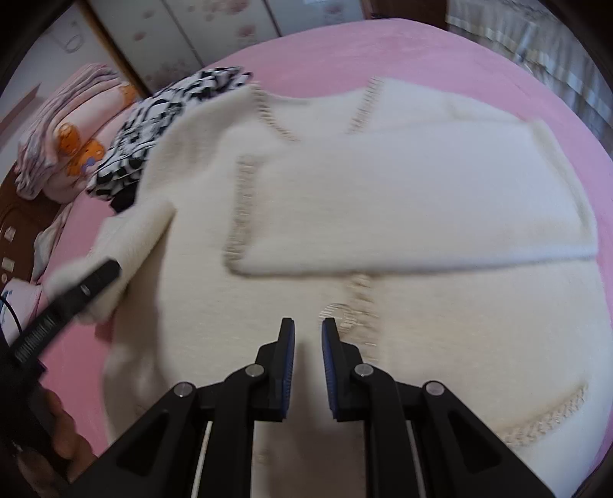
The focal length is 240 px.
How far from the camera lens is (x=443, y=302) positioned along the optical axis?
12.8 cm

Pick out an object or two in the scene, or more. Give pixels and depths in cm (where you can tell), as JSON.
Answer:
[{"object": "pink bed", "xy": [383, 50]}, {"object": "white fluffy cardigan", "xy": [238, 344], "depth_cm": 15.3}, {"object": "black-and-white patterned garment", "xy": [161, 118], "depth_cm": 28.2}]

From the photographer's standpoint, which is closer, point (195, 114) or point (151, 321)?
point (151, 321)

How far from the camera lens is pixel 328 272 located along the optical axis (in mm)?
159

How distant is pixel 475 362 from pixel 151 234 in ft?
0.994

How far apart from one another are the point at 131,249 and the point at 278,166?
17.2 cm

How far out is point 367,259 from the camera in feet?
0.512

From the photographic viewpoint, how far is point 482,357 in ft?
0.343

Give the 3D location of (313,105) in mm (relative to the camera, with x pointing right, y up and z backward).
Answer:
(9, 208, -258)

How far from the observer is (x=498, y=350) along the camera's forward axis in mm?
102

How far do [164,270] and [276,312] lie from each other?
136mm

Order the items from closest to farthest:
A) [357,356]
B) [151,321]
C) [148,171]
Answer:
[357,356] < [151,321] < [148,171]

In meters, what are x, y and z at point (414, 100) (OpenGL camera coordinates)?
(0.133, 0.201, -0.215)

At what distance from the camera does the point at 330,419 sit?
0.380ft

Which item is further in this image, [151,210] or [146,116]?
[146,116]

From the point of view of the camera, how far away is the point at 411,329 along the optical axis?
0.127 metres

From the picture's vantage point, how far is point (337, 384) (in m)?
0.074

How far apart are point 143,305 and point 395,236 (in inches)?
9.62
